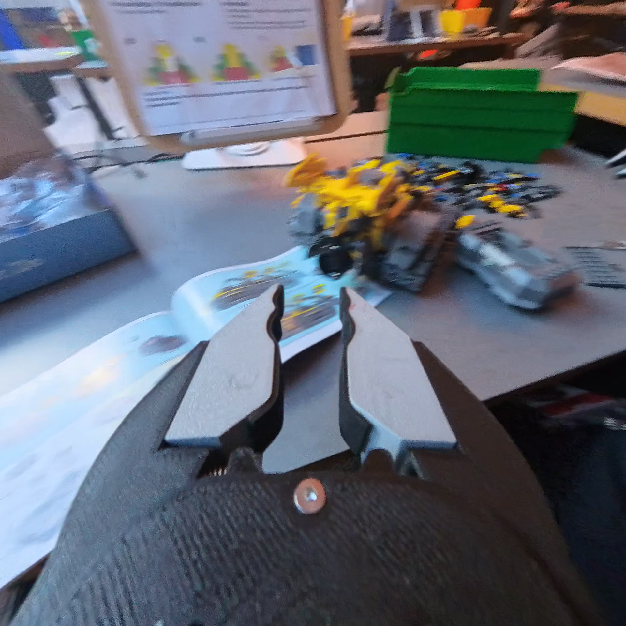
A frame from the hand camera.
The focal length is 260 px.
What's the as-the-crow-flies distance from pixel column 11, row 434 to pixel column 19, row 243?
A: 87 mm B: 176 mm C: 356 mm D: 43 mm

B: 176 mm

What depth does the camera see pixel column 19, row 243 at?
A: 149 mm B: 401 mm C: 244 mm

C: 244 mm

Compute the norm of the vector from pixel column 312, row 140 to the grey battery box @ column 511, row 271.
A: 940 mm B: 516 mm

B: 516 mm

What is the distance between the camera and the grey battery box @ column 511, row 271?
A: 234 mm B: 393 mm C: 662 mm

A: 234 mm

Find the depth of pixel column 193, row 211.
A: 382 mm B: 565 mm

A: 382 mm

Which is more close to camera, pixel column 312, row 140 or pixel column 451, row 283?
A: pixel column 312, row 140 B: pixel column 451, row 283

B: pixel column 451, row 283

